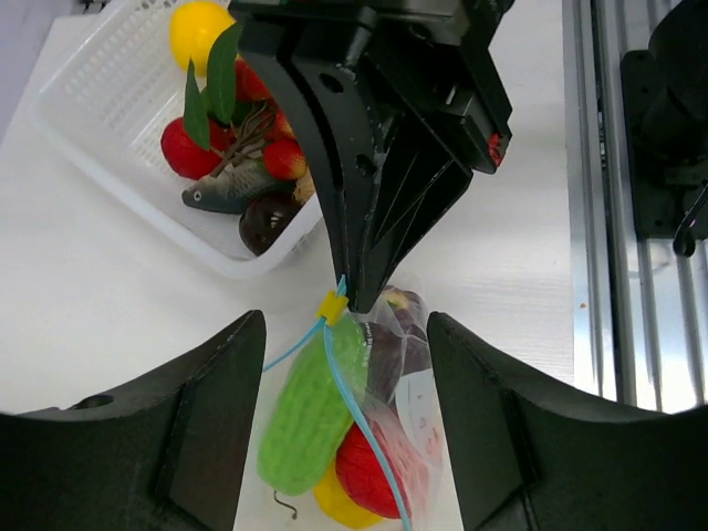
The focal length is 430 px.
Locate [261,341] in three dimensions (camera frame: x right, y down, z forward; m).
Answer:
(-0.030, 0.023, 0.138)

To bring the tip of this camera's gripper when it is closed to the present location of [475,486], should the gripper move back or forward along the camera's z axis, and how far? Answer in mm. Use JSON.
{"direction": "back", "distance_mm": 55}

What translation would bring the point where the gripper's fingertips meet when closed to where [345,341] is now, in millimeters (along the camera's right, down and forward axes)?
(-3, 18, 76)

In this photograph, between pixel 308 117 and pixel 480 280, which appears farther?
pixel 480 280

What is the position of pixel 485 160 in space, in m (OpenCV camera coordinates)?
(0.052, -0.044, 0.173)

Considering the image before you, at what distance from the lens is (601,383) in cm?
35.2

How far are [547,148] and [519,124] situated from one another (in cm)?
3.9

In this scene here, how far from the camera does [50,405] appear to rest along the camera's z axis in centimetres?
43.3

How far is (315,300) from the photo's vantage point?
0.415 metres

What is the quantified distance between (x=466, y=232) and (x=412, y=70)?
293 millimetres

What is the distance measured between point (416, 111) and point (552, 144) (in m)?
0.339

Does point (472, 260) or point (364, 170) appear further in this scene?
point (472, 260)

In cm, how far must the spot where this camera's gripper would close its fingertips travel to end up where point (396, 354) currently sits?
9.8

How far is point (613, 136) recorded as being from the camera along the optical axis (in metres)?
0.417

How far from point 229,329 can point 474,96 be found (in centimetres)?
11.0

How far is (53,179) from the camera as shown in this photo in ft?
1.746

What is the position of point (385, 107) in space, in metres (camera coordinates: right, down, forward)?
(0.010, -0.053, 0.140)

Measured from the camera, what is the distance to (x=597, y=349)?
1.188 feet

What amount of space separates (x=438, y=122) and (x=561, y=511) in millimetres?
124

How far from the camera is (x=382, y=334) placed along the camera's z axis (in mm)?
237

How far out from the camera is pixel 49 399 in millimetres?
435

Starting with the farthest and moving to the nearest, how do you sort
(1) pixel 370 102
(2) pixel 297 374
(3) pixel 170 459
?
(2) pixel 297 374 > (1) pixel 370 102 > (3) pixel 170 459

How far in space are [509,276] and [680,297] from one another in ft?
0.453

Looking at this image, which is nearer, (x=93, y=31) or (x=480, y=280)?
(x=480, y=280)

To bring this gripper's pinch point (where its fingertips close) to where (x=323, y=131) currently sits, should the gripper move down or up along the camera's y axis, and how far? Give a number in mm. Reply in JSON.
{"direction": "up", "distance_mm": 68}

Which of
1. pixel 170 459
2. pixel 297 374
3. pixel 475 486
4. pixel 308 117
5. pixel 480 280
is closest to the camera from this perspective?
pixel 170 459

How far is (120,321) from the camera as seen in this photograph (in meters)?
0.449
